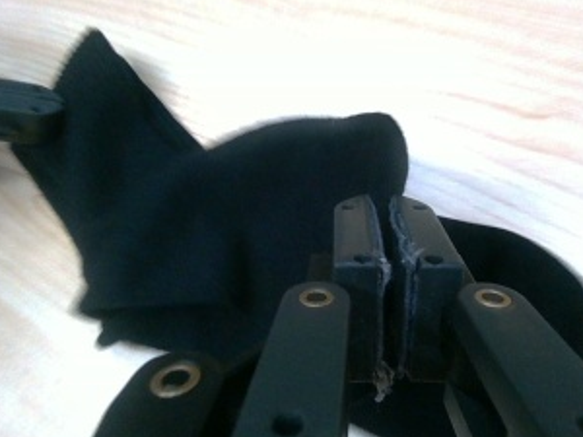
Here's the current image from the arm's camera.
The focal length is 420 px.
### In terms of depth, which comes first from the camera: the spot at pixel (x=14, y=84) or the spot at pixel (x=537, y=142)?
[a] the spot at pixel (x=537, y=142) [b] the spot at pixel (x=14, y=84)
[a] the spot at pixel (x=537, y=142)

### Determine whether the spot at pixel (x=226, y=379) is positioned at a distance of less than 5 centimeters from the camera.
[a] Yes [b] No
[b] No

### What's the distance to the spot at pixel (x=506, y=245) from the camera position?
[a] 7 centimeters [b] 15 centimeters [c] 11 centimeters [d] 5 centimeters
[b] 15 centimeters

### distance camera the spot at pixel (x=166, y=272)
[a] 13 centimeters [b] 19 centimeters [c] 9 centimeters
[b] 19 centimeters

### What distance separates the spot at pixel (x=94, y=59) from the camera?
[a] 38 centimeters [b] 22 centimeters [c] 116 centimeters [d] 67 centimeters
[b] 22 centimeters

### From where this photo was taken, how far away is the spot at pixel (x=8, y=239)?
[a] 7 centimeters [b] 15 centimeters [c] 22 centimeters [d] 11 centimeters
[c] 22 centimeters

